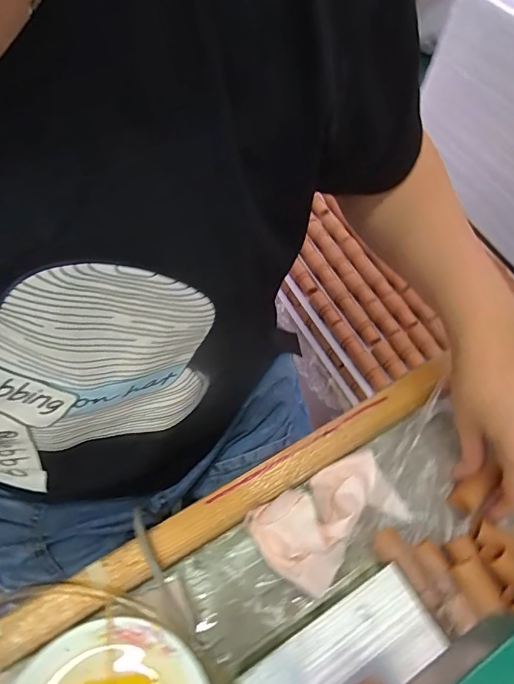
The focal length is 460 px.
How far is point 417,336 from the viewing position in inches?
25.42

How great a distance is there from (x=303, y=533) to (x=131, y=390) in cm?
16.4

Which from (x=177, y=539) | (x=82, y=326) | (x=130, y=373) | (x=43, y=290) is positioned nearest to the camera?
(x=43, y=290)

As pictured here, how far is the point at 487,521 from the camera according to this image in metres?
0.35

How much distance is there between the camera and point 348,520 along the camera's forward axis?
0.35 m

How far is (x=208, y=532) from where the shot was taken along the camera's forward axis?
13.61 inches

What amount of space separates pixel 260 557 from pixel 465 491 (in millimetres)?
168

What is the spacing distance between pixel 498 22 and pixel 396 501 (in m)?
0.75

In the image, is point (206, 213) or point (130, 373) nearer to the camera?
point (206, 213)

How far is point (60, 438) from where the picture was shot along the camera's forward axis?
280 millimetres

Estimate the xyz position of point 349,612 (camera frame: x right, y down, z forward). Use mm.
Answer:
(60, 176, 299)

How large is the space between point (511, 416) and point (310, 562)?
178 millimetres

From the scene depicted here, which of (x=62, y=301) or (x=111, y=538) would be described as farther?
(x=111, y=538)

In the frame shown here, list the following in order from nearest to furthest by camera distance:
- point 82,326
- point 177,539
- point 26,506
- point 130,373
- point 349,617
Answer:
point 82,326
point 130,373
point 349,617
point 177,539
point 26,506

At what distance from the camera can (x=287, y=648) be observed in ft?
0.94

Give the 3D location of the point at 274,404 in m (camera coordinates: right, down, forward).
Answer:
(0.018, 0.064, 0.473)

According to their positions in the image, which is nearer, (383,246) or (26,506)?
(383,246)

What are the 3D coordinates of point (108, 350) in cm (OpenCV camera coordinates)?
(-7.6, 0.4, 23.6)

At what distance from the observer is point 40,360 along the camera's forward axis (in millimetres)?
223

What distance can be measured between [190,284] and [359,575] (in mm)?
267

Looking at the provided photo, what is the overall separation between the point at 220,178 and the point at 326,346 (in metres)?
0.49

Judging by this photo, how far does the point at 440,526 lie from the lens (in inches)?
14.42

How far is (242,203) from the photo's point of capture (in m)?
0.22
